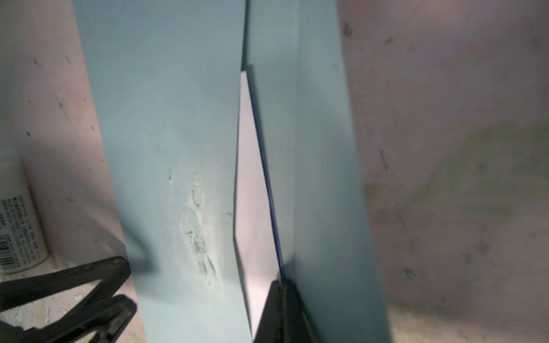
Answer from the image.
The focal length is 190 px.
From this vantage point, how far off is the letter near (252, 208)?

about 9.0 centimetres

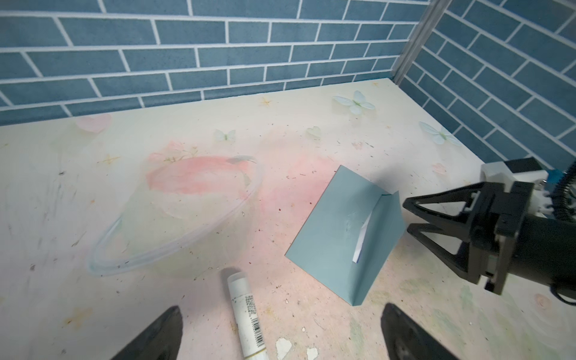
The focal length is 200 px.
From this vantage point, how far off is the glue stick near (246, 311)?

about 23.1 centimetres

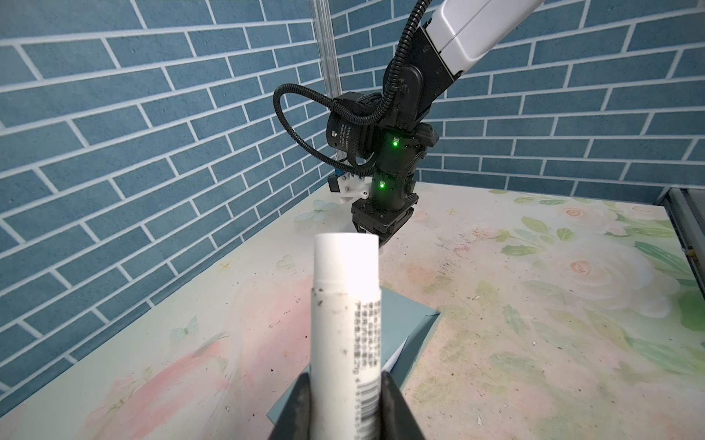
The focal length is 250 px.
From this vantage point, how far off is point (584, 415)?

about 22.9 centimetres

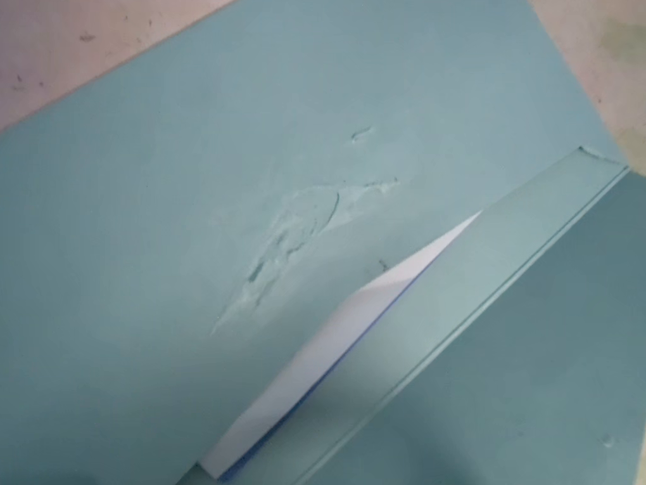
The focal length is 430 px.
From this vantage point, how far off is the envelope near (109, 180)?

about 10.9 centimetres

